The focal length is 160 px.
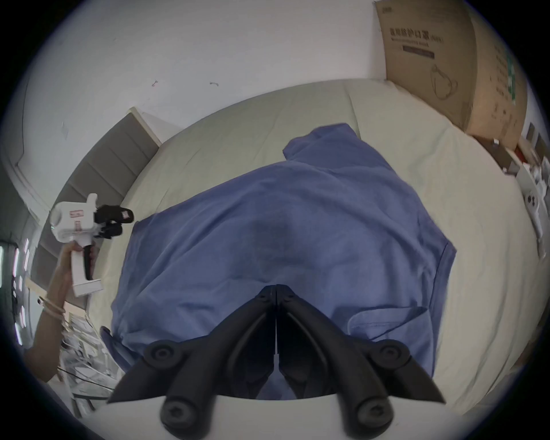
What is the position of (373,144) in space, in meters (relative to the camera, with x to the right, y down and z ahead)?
(0.187, -0.143, 0.251)

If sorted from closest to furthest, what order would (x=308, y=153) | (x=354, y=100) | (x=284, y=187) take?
(x=284, y=187), (x=308, y=153), (x=354, y=100)

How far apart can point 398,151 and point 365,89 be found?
0.45 meters

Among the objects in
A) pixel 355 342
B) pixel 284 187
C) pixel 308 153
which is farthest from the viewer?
pixel 308 153

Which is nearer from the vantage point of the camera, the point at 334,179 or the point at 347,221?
the point at 347,221

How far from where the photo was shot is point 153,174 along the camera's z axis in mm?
555

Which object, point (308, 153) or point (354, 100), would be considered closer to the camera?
point (308, 153)

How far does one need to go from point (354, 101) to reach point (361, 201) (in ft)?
1.36

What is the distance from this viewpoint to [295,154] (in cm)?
28.1

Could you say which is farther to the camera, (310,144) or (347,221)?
(310,144)

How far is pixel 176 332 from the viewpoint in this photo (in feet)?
0.56

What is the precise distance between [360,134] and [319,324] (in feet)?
1.14

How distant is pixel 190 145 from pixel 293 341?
27.54 inches

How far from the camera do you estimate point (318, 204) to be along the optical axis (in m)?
0.21

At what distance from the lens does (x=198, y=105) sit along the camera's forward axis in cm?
73.4

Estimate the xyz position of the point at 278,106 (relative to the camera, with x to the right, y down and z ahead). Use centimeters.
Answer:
(1.1, -40.8, 49.0)

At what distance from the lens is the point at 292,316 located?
7.3cm

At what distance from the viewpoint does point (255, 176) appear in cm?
26.7

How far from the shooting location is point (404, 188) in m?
0.17

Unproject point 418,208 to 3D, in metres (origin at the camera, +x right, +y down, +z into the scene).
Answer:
(0.192, -0.016, 0.162)

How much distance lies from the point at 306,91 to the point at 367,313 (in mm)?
736

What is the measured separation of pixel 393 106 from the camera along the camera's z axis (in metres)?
0.32

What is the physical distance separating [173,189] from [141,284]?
26.3 centimetres
